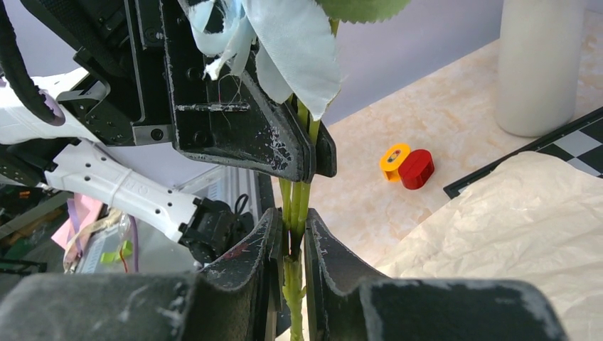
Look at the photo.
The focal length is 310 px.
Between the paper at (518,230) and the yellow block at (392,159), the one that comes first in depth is the paper.
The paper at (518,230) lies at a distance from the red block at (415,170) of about 16 cm.
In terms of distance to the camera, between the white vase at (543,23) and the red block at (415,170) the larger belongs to the red block.
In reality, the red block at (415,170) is 5 cm wide.
